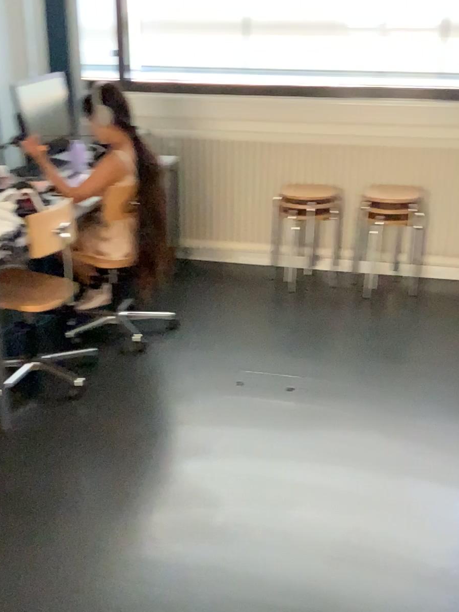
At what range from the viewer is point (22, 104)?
421 cm

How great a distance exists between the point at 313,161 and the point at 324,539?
2980mm

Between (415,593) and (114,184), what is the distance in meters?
2.28

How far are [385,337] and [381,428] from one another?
1.01m

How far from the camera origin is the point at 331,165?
504 centimetres

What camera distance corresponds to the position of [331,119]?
16.4ft

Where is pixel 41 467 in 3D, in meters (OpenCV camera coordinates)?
(-0.70, 0.60, 2.98)

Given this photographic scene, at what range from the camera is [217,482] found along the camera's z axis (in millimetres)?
2899

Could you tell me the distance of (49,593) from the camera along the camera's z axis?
7.58ft

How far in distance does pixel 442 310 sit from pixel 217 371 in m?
1.48

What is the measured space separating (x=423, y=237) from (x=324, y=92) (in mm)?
1075

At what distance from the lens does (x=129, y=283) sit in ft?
13.2

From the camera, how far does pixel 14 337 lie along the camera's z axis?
11.7 ft

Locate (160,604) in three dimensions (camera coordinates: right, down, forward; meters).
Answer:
(-0.20, 0.86, 2.28)

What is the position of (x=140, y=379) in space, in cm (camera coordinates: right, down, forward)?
(-41, 34, 372)

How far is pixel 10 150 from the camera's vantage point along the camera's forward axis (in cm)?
423

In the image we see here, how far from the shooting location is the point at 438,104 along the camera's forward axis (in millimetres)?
4837

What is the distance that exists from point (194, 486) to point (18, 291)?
115 cm
